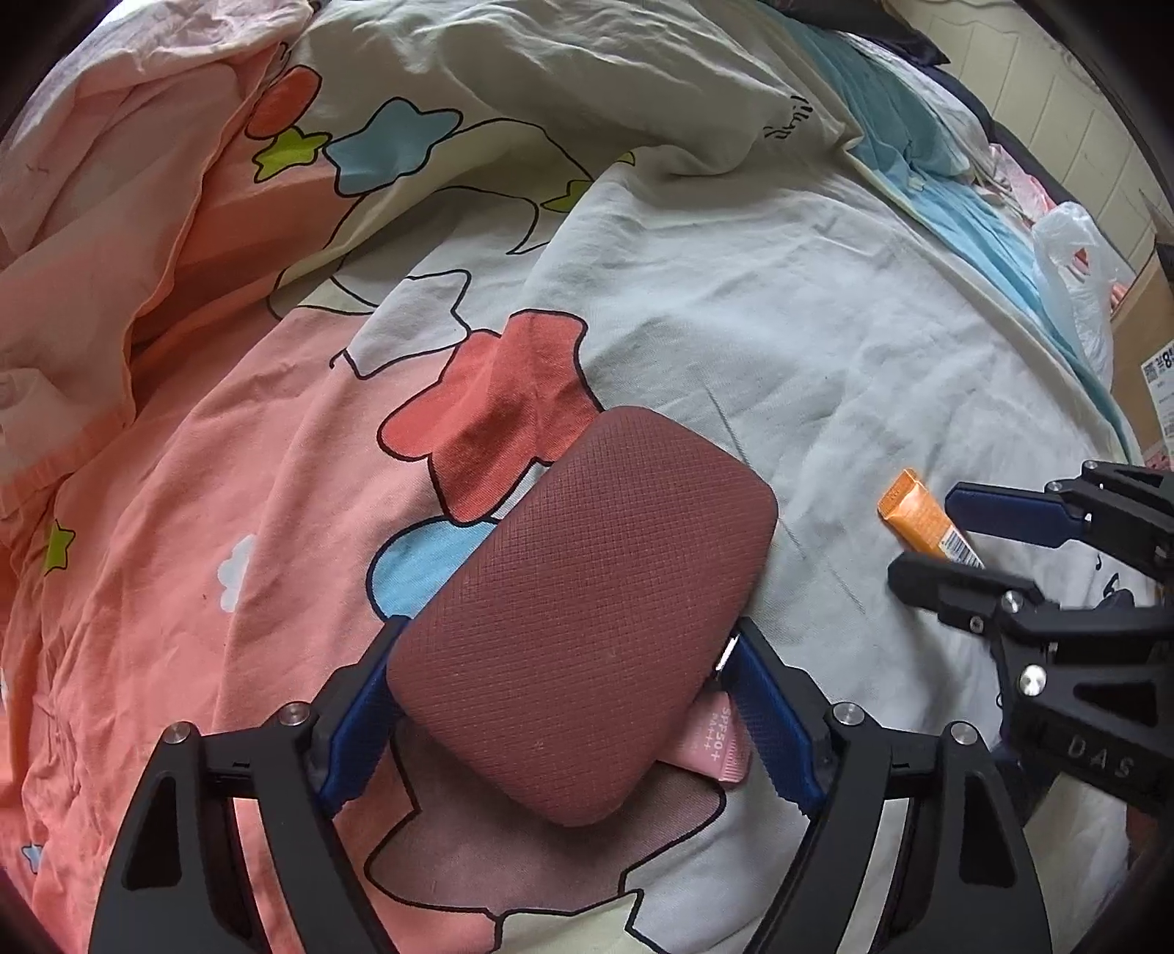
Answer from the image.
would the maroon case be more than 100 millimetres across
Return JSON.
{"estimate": false}
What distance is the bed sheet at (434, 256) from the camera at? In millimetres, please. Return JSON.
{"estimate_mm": 171}
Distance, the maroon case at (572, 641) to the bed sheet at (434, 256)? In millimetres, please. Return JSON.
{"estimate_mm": 169}
